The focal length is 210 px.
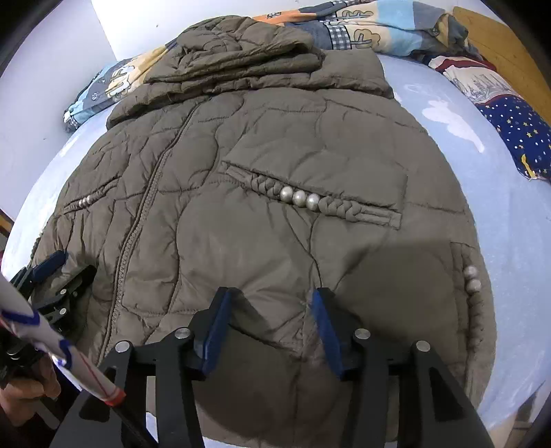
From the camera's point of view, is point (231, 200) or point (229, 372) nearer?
point (229, 372)

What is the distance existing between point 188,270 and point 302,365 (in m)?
0.084

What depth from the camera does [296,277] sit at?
111 mm

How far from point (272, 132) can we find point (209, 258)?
0.115 meters

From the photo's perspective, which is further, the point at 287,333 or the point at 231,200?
the point at 231,200

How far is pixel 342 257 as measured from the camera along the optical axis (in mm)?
112

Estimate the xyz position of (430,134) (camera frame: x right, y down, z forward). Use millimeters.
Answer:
(205, -132, 192)

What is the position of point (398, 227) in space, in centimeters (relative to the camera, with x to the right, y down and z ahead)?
(7.5, -0.6, 11.0)

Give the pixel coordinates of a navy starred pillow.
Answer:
(517,131)

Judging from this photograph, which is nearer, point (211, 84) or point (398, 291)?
point (398, 291)

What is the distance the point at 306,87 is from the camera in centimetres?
21.7

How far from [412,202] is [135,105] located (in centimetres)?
39.3

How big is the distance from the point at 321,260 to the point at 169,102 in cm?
31.5

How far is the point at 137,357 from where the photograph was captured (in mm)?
61

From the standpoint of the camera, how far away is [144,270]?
12.4 centimetres

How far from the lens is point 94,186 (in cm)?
18.1

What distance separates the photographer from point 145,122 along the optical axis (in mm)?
228

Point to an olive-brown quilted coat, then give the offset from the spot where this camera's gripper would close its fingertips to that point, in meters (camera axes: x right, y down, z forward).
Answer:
(276, 155), offset (0.002, -0.096, 0.017)

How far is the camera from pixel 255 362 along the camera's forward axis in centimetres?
9.3

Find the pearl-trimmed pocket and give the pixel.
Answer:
[300,198]
